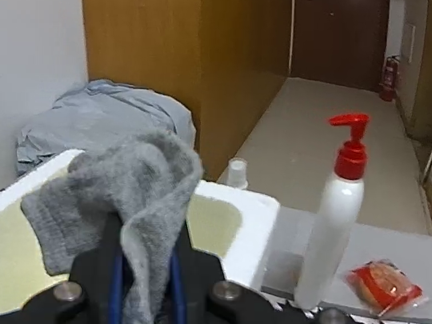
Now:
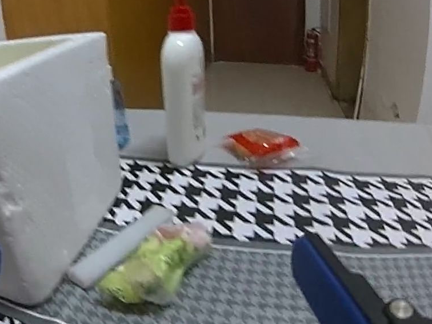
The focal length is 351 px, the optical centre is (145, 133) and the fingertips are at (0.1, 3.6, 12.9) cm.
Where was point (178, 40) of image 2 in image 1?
[345, 188]
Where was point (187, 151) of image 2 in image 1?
[320, 294]
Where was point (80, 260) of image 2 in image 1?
out of view
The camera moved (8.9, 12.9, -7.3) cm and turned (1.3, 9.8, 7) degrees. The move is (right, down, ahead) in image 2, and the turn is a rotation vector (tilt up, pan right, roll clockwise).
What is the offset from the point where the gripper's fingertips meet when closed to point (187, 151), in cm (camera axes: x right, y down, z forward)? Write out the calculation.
In image 1: (320, 294)
Lens distortion: too large to triangulate
Depth by eye ≈ 38.5 cm
Right of the camera = (x - centre x) × depth / focal length = (187 - 145) × 38.5 / 351 = 4.6 cm
Down from the camera = (y - centre y) × depth / focal length = (151 - 133) × 38.5 / 351 = 2.0 cm
Offset = (right, down, depth) - fingertips = (4.6, 2.0, 38.5) - (0.1, 3.6, 12.9) = (4.5, -1.6, 25.6) cm
Would closing now pinch that exact spot? no
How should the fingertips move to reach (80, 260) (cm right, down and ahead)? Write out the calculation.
In image 1: out of view, so can't triangulate
Depth by eye ≈ 25.4 cm
Right of the camera ≈ -5.0 cm
Down from the camera ≈ 9.7 cm
Offset = (right, down, depth) - fingertips = (-5.0, 9.7, 25.4) - (0.1, 3.6, 12.9) = (-5.1, 6.1, 12.5) cm
Would closing now pinch that exact spot? no
